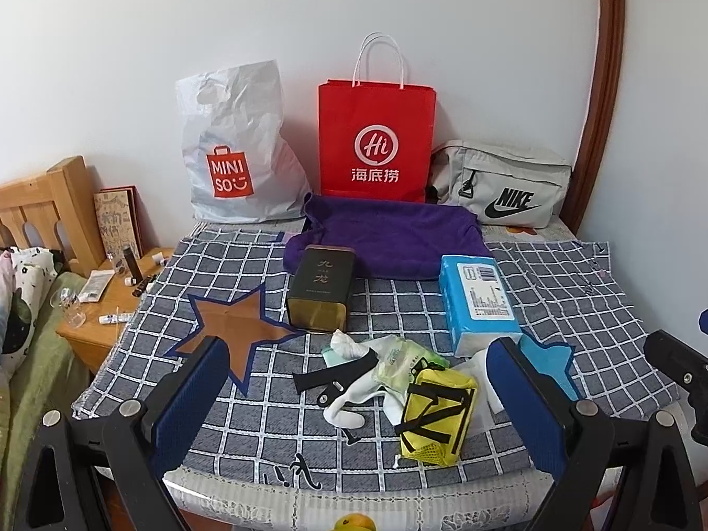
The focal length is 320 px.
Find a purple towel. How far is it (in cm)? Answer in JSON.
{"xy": [399, 241], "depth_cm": 62.1}
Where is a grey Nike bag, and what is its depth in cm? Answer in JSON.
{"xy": [507, 184], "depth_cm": 64.8}
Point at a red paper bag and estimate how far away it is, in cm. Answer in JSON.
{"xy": [376, 130], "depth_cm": 60.1}
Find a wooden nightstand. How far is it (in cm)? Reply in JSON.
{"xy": [91, 340], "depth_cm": 55.2}
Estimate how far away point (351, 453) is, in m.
0.294
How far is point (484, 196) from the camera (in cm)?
66.2
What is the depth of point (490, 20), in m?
0.560
